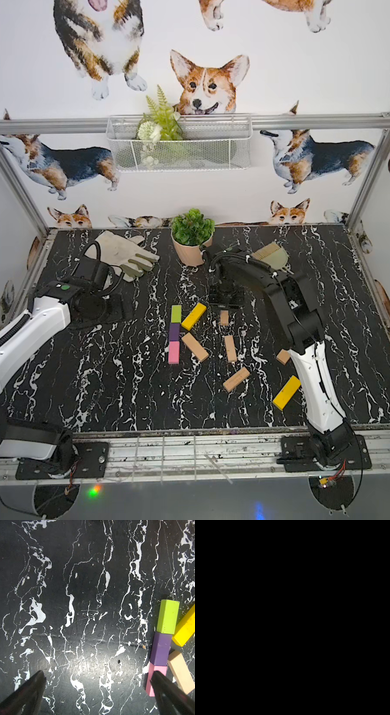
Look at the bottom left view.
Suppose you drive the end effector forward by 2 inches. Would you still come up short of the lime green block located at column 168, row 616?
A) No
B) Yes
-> B
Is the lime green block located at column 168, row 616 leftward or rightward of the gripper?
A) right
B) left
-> A
